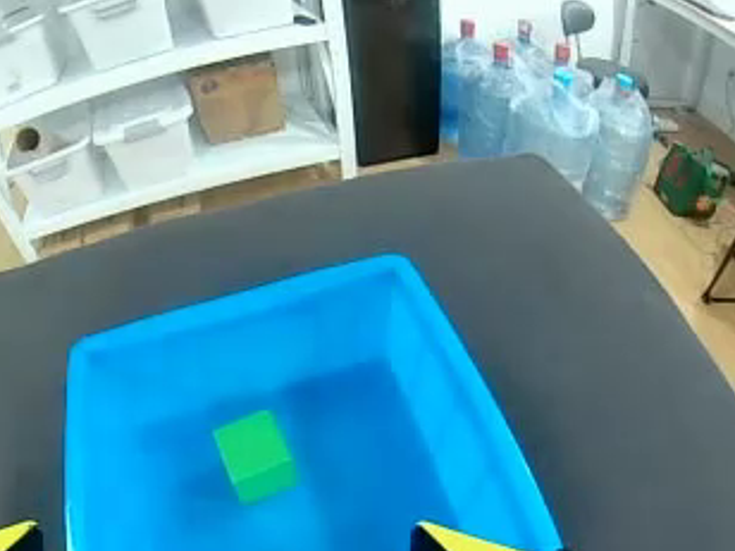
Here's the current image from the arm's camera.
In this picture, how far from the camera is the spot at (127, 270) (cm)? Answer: 34.8 centimeters
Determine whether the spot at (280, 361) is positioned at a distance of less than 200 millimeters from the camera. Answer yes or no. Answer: no
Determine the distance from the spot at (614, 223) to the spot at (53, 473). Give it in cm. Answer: 163.0 centimeters
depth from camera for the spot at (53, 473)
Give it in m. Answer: 0.229 meters
